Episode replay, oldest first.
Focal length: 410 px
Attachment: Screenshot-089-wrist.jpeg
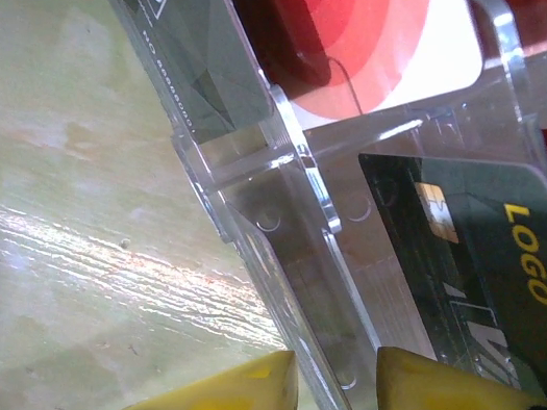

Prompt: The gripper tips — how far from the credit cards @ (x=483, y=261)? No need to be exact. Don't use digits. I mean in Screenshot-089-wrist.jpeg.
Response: four centimetres

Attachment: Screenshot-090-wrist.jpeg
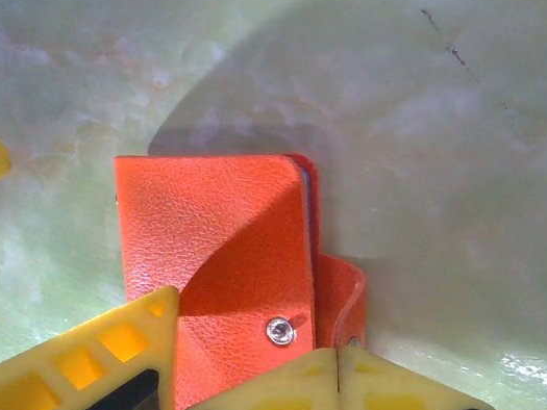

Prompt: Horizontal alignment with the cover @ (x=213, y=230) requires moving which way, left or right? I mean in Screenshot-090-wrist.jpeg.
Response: left

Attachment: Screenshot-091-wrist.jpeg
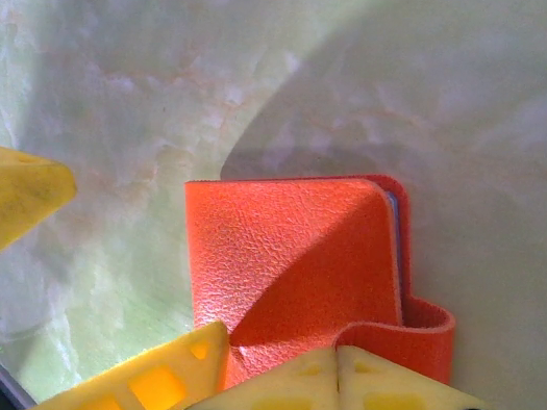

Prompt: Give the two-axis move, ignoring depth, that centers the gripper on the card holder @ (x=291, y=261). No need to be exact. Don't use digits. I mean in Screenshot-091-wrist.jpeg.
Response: one centimetre to the left, two centimetres up

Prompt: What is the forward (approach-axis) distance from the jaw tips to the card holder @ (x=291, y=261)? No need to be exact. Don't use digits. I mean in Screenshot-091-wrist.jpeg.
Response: two centimetres

